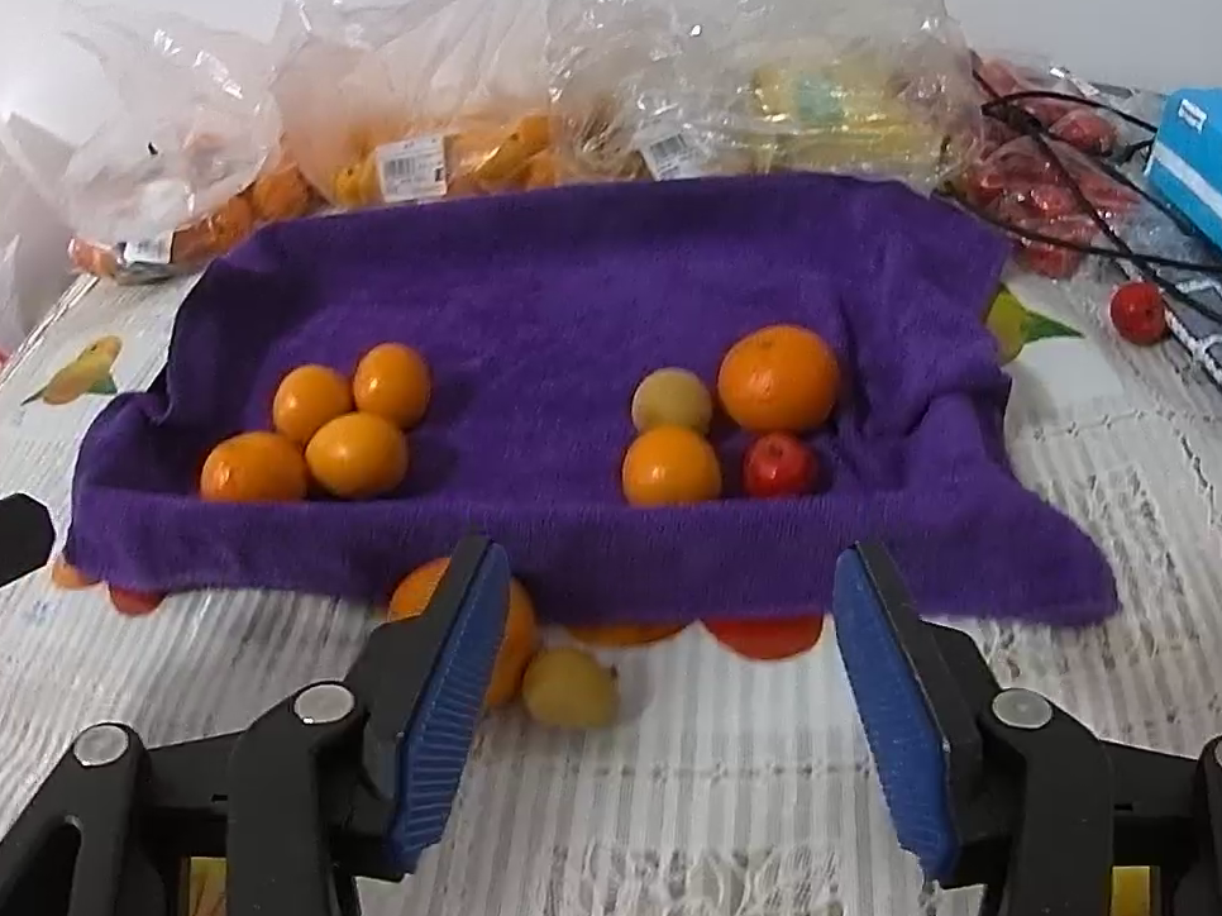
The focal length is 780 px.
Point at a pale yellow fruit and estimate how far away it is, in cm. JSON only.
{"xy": [672, 404], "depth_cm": 26.7}
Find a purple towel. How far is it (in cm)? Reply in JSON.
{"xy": [529, 285], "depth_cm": 37.3}
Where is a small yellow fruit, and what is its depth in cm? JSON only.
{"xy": [571, 682], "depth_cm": 19.6}
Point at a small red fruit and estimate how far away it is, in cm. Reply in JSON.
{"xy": [778, 463], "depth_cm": 24.4}
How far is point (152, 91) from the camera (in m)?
0.35
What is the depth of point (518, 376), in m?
0.32
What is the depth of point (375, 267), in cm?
39.1
